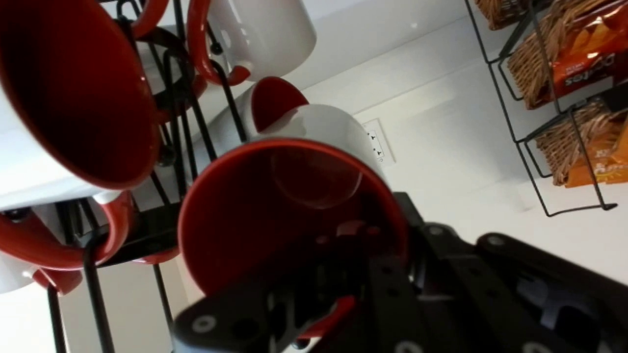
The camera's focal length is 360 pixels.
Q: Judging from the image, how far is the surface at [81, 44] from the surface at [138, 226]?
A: They're about 9 centimeters apart.
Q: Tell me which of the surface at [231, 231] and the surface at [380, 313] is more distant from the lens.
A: The surface at [231, 231] sits farther back.
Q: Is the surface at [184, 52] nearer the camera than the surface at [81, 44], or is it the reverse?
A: Closer: the surface at [81, 44]
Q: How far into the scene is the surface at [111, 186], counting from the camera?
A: Roughly 13 centimeters from the viewpoint.
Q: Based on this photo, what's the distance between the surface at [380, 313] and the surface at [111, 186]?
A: Roughly 11 centimeters.
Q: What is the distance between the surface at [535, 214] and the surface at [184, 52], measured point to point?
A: Roughly 76 centimeters in a straight line.
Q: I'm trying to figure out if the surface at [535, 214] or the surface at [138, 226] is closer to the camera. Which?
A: Going with the surface at [138, 226].
